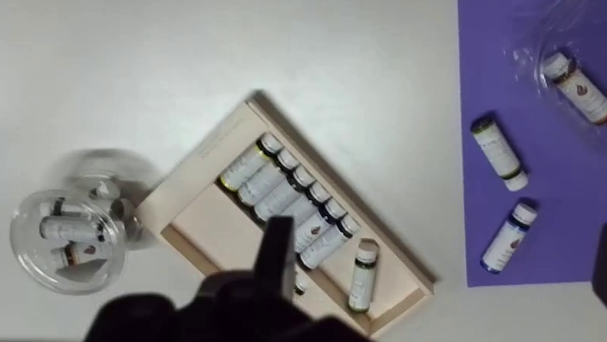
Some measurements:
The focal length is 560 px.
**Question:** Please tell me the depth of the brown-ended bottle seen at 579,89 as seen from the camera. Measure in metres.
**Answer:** 0.514 m

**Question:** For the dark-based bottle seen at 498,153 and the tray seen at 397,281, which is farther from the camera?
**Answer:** the tray

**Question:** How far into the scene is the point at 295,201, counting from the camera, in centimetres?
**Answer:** 58.6 cm

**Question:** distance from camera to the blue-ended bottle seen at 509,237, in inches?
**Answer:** 22.3 in

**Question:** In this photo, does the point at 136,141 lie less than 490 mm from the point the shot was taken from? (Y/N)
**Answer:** N

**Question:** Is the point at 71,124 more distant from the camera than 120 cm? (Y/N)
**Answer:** N

